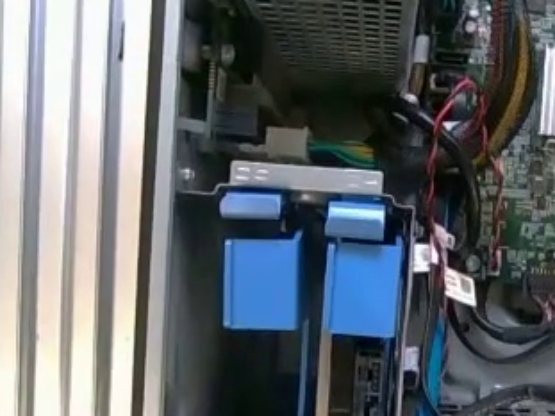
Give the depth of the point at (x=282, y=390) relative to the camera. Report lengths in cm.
About 34cm.
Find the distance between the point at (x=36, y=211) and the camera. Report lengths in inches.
The camera is 15in from the point at (x=36, y=211).
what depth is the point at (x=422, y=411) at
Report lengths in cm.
25cm or so.
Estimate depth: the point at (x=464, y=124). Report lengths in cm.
28cm, roughly.
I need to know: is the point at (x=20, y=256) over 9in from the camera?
yep
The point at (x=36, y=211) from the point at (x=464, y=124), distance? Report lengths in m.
They're about 0.22m apart.
